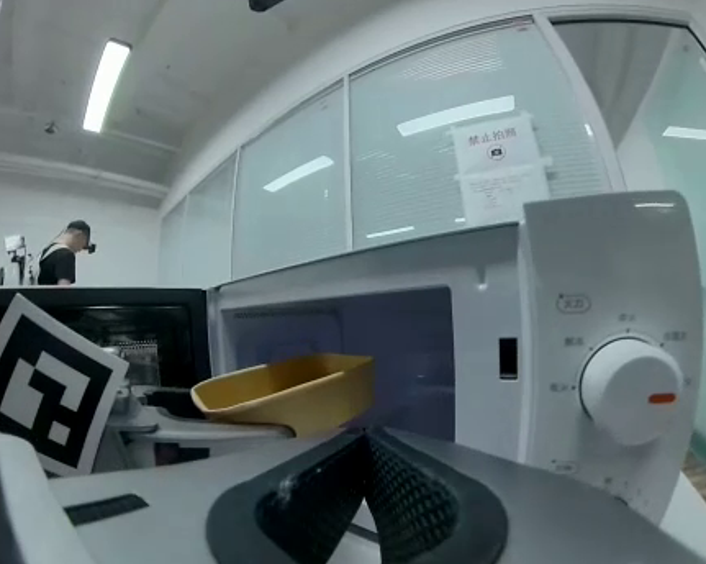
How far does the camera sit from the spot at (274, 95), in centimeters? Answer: 172.8 centimeters
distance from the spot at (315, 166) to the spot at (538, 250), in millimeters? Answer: 1467 millimeters
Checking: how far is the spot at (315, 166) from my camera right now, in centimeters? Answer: 136.9 centimeters
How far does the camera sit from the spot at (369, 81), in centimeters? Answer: 120.7 centimeters
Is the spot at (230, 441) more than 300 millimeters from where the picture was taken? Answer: no
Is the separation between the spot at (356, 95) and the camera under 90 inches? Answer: yes
